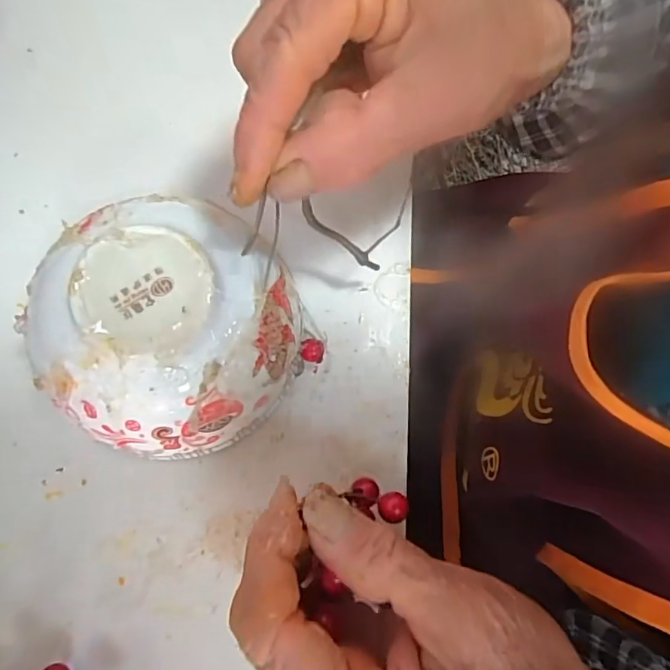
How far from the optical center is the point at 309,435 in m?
0.23

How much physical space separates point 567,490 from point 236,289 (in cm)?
14.8

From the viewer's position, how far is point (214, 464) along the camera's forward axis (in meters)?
0.22

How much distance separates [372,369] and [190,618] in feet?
0.42

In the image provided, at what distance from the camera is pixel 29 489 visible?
209 mm

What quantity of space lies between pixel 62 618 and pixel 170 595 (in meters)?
0.04

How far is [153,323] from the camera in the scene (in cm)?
17.5

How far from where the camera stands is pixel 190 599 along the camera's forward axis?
0.21 m

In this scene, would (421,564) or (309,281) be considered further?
(309,281)

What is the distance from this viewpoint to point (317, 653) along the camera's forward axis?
137 millimetres

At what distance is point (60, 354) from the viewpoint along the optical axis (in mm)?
178

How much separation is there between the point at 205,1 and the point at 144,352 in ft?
0.71

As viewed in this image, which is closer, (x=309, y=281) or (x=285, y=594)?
(x=285, y=594)

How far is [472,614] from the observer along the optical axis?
0.14 meters

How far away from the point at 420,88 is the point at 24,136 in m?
0.20

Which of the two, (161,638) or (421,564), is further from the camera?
(161,638)

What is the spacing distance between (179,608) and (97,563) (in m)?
0.04

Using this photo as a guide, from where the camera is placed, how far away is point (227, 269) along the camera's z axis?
189 mm

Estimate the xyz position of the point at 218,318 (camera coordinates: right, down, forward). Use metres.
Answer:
(-0.041, -0.006, 0.179)

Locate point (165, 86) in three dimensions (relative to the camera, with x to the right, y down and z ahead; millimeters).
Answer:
(-87, -128, 264)

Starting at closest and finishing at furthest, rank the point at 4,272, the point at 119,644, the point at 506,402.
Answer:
the point at 119,644 → the point at 4,272 → the point at 506,402

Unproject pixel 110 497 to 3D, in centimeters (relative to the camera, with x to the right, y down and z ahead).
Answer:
(-9.3, 6.8, 21.2)

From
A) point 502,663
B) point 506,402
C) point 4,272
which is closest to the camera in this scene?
point 502,663
